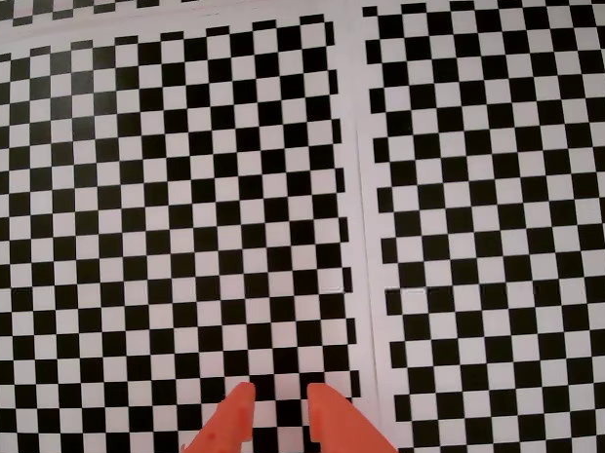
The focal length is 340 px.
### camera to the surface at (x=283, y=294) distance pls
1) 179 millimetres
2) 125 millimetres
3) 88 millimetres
3

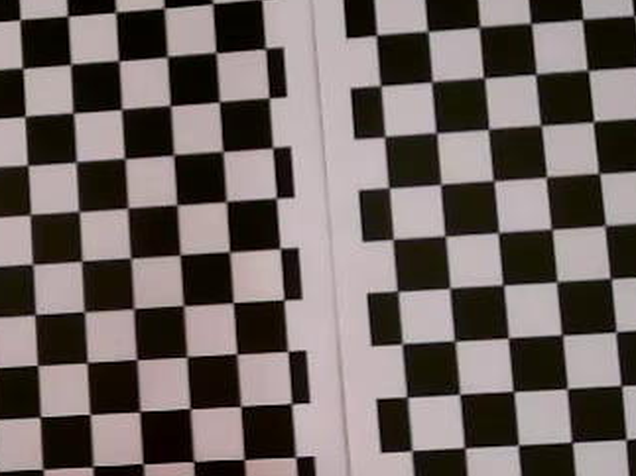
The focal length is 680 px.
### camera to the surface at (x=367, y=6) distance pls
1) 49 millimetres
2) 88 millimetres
2

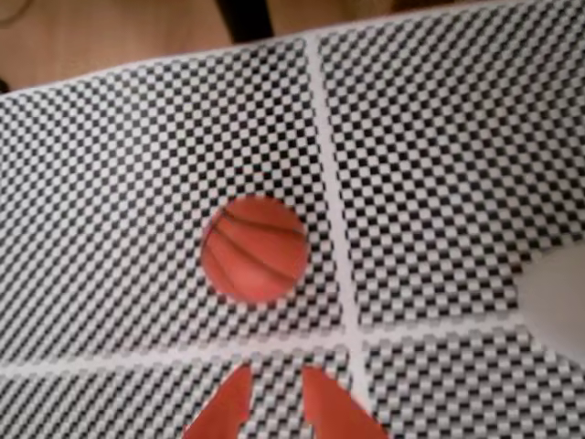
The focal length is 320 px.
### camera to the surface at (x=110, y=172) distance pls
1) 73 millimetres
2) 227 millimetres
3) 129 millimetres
2

